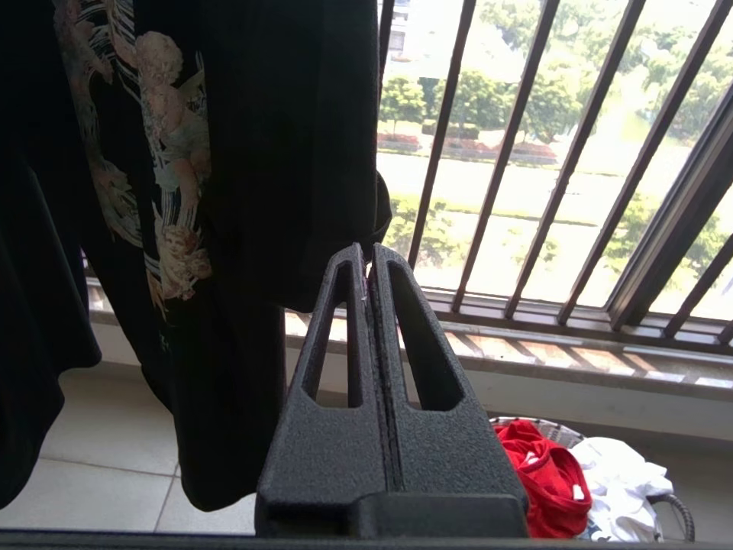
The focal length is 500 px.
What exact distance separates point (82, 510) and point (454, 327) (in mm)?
947

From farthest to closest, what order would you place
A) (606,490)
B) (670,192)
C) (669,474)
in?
(669,474) → (670,192) → (606,490)

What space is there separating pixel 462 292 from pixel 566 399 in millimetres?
388

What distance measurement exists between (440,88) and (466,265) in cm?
39.0

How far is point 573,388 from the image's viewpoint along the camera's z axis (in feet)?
4.016

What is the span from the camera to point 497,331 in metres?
1.217

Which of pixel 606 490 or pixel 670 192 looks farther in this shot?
pixel 670 192

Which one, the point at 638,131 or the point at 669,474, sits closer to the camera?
the point at 638,131

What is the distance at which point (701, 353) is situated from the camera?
4.049ft

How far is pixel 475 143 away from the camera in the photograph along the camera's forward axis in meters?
0.965

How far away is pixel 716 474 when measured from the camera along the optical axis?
132.5 cm

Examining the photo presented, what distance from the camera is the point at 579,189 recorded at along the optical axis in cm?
102.8

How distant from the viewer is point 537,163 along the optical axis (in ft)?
3.244

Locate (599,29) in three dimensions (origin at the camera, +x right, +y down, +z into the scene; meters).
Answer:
(0.369, -0.392, 0.830)

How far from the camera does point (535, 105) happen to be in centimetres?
91.4

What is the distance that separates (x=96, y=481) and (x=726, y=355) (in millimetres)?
1500

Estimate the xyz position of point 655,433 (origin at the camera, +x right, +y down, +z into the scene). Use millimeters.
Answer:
(735, 407, 1329)

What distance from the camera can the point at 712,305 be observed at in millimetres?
1228

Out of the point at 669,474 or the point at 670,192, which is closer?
the point at 670,192

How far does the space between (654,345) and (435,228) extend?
2.000ft

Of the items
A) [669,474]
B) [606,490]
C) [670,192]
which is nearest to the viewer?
[606,490]

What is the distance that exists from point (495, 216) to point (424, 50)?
0.381 m

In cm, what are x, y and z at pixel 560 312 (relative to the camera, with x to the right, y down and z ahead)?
(44.6, 8.9, 120.1)
